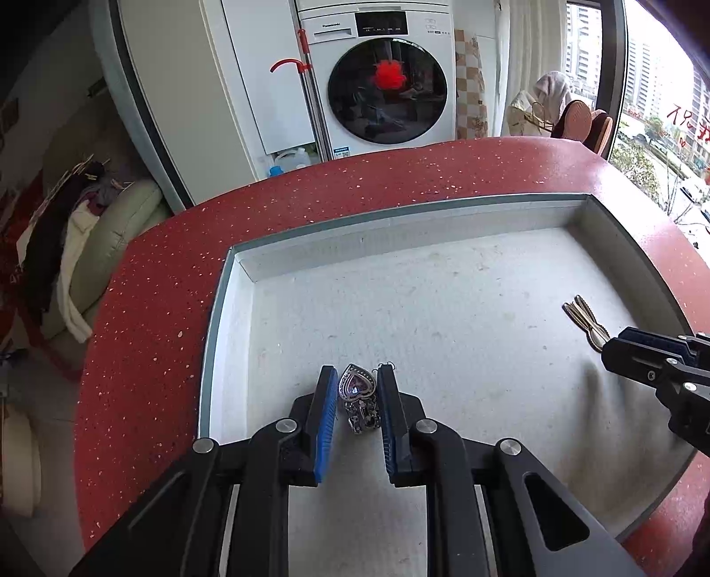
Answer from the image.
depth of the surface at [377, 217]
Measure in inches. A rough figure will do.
Approximately 6 in

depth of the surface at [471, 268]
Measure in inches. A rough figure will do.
Approximately 7 in

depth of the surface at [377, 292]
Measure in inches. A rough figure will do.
Approximately 6 in

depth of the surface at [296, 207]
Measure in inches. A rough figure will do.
Approximately 9 in

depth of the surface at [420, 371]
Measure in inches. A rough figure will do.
Approximately 5 in

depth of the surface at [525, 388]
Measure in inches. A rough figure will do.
Approximately 5 in

